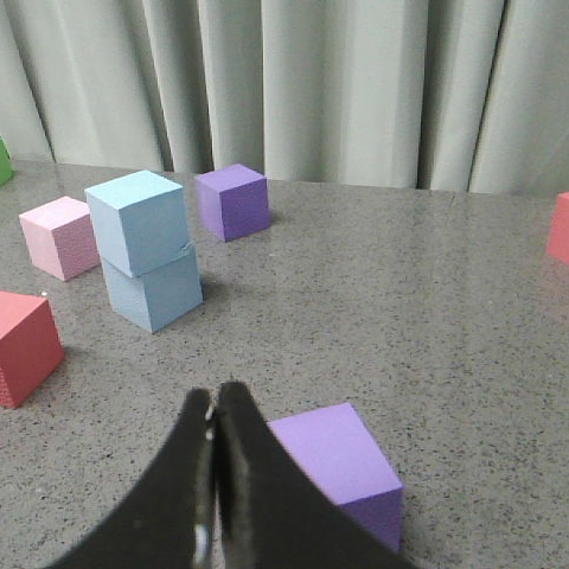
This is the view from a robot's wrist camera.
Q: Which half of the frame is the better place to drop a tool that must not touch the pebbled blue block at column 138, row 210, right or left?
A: right
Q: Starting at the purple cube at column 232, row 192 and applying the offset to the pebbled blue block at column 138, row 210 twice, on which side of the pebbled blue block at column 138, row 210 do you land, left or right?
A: left
